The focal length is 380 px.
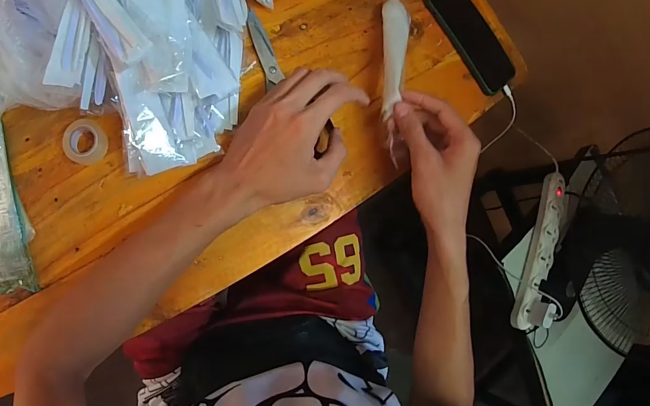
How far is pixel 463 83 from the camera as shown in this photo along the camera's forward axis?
462 mm

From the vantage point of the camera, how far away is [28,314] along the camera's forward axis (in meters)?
0.290

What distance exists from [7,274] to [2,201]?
0.251 ft

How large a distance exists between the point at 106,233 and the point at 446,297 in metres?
0.345

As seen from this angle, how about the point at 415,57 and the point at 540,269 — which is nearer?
the point at 415,57

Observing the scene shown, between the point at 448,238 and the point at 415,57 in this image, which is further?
the point at 415,57

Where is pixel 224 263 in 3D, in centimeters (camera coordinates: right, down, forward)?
(-9.6, 6.1, 36.4)

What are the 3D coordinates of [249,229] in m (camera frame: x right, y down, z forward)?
(-0.073, 0.027, 0.372)

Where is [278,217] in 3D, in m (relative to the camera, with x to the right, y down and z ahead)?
(-0.046, 0.015, 0.380)

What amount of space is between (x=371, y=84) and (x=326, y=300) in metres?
0.300

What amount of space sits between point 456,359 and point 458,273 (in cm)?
10.4

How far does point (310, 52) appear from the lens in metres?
0.400

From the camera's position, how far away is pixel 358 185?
411mm

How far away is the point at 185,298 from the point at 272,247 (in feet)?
0.329

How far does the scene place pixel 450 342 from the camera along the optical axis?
380 mm

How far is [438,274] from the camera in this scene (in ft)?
1.229

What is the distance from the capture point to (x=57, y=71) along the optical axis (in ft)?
0.854

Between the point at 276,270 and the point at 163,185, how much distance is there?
0.249 metres

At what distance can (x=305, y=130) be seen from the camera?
316mm

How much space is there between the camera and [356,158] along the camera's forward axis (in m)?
0.409

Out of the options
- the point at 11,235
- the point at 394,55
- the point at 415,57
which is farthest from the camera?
the point at 415,57

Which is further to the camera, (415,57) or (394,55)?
(415,57)

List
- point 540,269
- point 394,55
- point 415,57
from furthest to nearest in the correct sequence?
1. point 540,269
2. point 415,57
3. point 394,55
